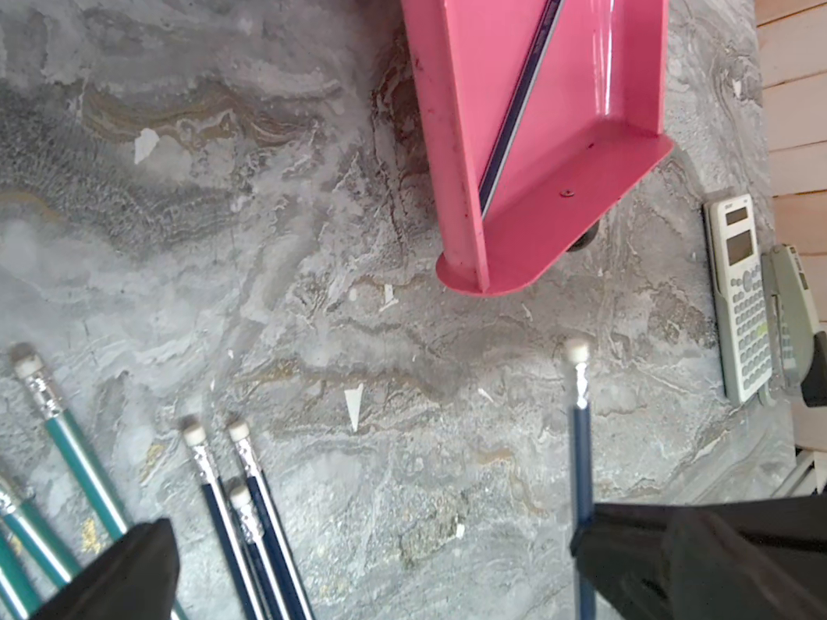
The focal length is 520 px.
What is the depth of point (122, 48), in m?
0.184
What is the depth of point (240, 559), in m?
0.195
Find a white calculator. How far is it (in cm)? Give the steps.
Position in the image: (729, 214)
Opposite edges: (728, 198), (751, 396)
Size in the image = sqrt((751 - 728)**2 + (396 - 198)**2) = 199 px
True size ~ 16.9 cm
Distance from the camera = focal length * true size / size in the image = 520 * 16.9 / 199 = 44.2 cm
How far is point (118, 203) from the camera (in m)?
0.181
